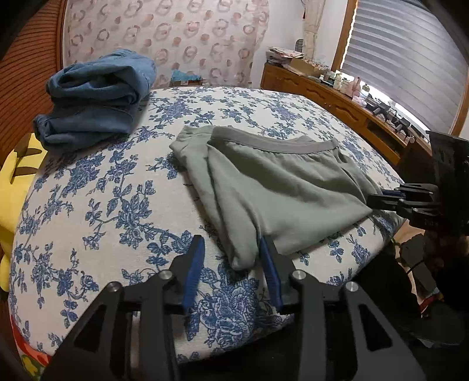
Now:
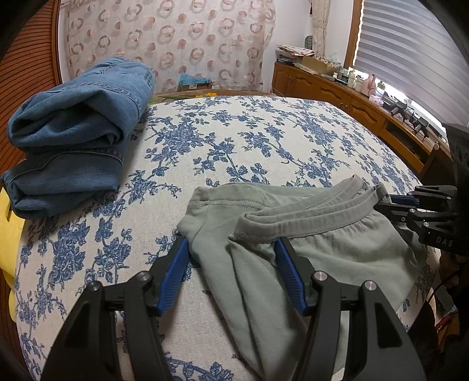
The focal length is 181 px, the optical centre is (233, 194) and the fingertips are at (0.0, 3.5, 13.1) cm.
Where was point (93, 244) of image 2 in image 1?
[107, 164]
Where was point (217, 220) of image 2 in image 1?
[197, 145]
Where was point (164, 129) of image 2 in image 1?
[163, 105]
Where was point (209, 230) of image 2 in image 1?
[192, 149]
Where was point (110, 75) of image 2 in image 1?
[127, 60]
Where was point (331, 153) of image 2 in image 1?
[291, 126]
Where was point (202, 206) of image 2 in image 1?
[188, 136]
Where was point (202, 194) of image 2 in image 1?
[188, 130]
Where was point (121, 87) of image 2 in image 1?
[138, 68]
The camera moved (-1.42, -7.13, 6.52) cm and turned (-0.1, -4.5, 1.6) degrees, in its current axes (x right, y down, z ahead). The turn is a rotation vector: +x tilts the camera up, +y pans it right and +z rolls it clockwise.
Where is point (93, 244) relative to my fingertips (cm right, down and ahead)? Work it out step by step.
Same point in image 1: (107, 164)
Lens distortion: too large to triangulate
Estimated depth ≈ 11.1 cm
Right of the camera ≈ -11.4 cm
Down from the camera ≈ 4.1 cm
Offset = (right, down, depth) − fingertips = (-11.4, 4.1, 11.1) − (0.0, 3.5, 13.1) = (-11.4, 0.6, -2.0) cm
If I closed now, would that point be between the fingertips? no
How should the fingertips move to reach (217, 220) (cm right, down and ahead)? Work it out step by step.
Same point in image 1: (197, 145)
Lens distortion: small
With the camera's turn undone = (197, 145) rotated by (0.1, 4.5, -1.6) degrees = (210, 146)
Parallax in y = 146 − 220 = -74 px
Pixels from centre = 146 − 194 = -48 px
Depth = (focal length × move down − pixels from centre × move ahead) / parallax = (181 × (-7.13) − (-48) × 6.52) / (-74) = (-1290.53 − (-312.96)) / (-74) = -977.57 / (-74) = 13.2 cm
Right of the camera = (x − centre x) × depth / focal length = (217 − 233) × 13.2 / 181 = -1.2 cm
Down from the camera = (y − centre y) × depth / focal length = (220 − 194) × 13.2 / 181 = 1.9 cm
Offset = (right, down, depth) − fingertips = (-1.2, 1.9, 13.2) − (0.0, 3.5, 13.1) = (-1.2, -1.6, 0.1) cm
If I closed now, would that point be between the fingertips? maybe
